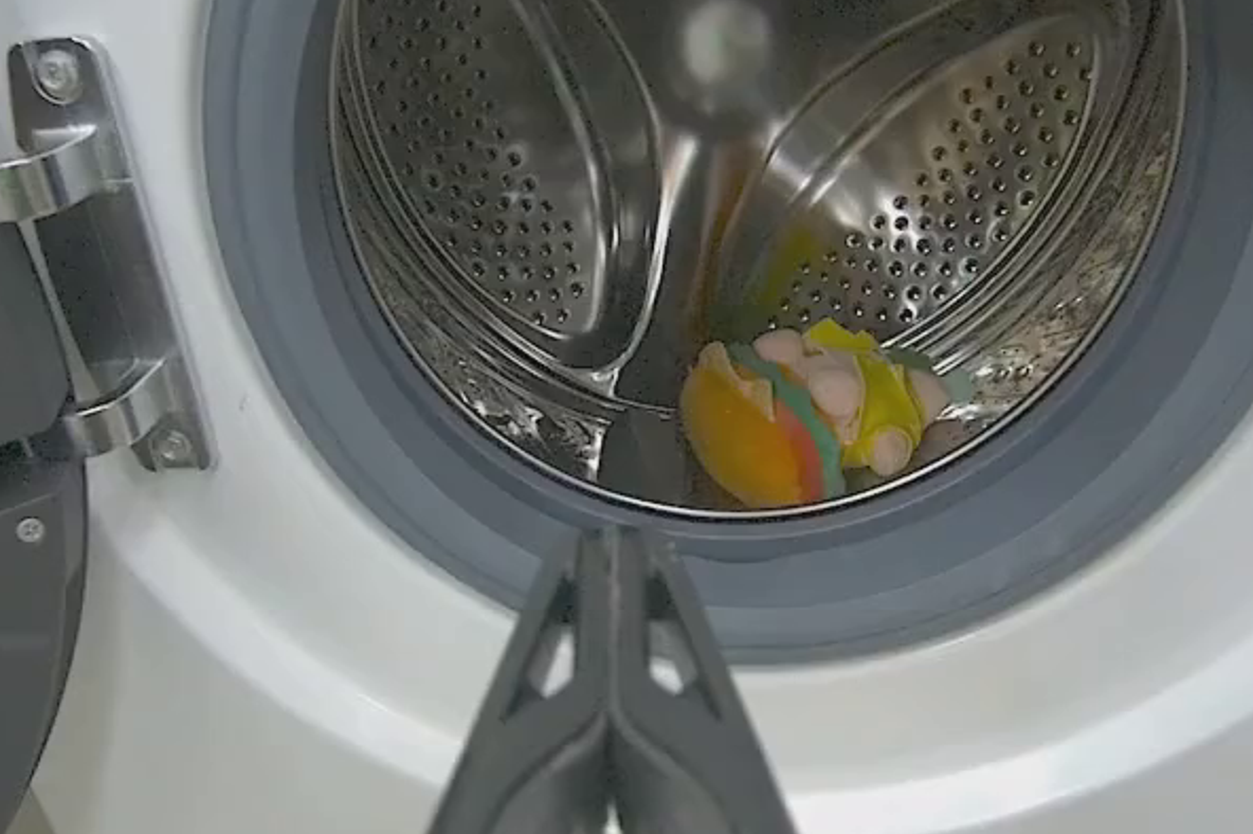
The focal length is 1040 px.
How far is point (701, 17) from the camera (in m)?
0.654
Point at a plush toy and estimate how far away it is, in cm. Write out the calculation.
Pixel: (805, 405)
Edges: (689, 439), (944, 384)
Size in pixels = sqrt((944 - 689)**2 + (439 - 384)**2) = 261 px
True size ~ 16.7 cm
Depth = focal length * true size / size in pixels = 1040 * 16.7 / 261 = 66.5 cm
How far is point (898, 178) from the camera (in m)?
0.699
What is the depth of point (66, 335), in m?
0.340
